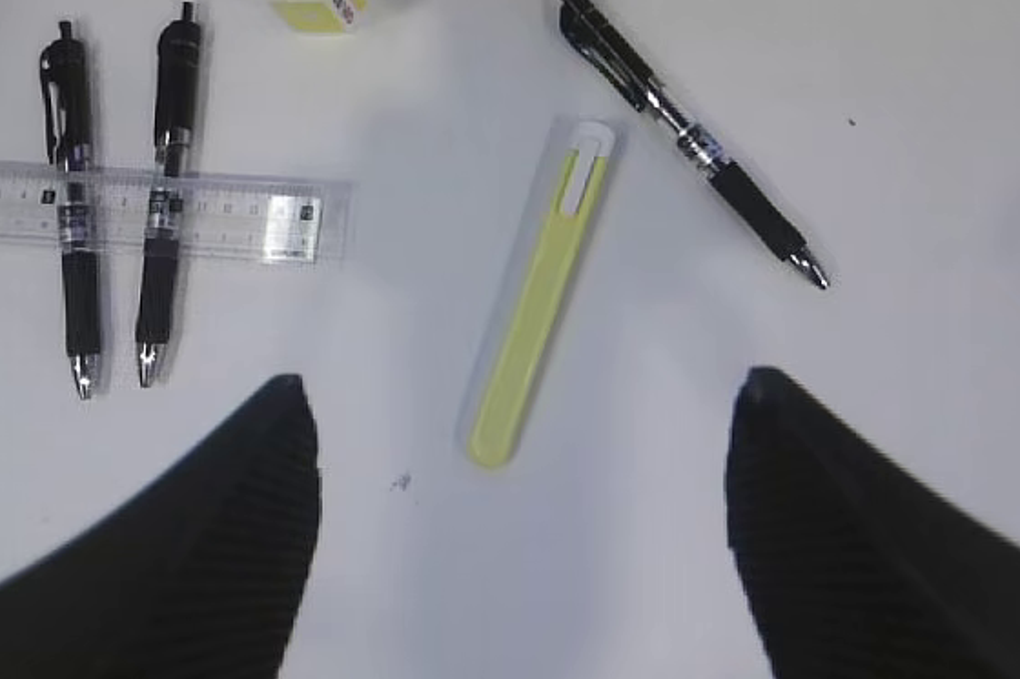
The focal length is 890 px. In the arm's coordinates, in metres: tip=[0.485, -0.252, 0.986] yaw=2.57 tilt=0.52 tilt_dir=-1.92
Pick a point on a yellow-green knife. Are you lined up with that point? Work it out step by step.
Yellow-green knife: at (540, 288)
Going straight down, the gripper lands at: (575, 323)
Offset right in the image ≈ -0.013 m
Offset up in the image ≈ 0.013 m
Image right, in the arm's axes = (cos(yaw), sin(yaw)) = (cos(2.57), sin(2.57)) = (-0.841, 0.541)
Image up, in the arm's axes = (-sin(yaw), cos(yaw)) = (-0.541, -0.841)
Move = offset right · image right + offset up · image up = -0.013 · (-0.841, 0.541) + 0.013 · (-0.541, -0.841) = (0.004, -0.018) m
Goal = tip + move = (0.485, -0.252) + (0.004, -0.018) = (0.489, -0.270) m
Distance to move = √(0.004² + (-0.018)²) = 0.018 m
Lined up (within 0.02 m)? 0.018 < 0.02, so yes
